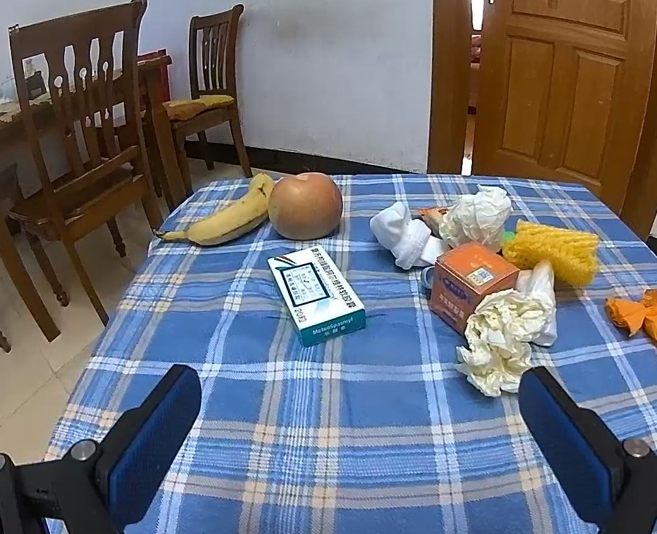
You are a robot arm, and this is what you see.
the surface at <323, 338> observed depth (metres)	0.260
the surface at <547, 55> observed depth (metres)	1.206
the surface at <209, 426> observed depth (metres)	0.210
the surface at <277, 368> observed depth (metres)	0.244
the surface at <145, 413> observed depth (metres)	0.081
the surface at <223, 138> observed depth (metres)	2.017
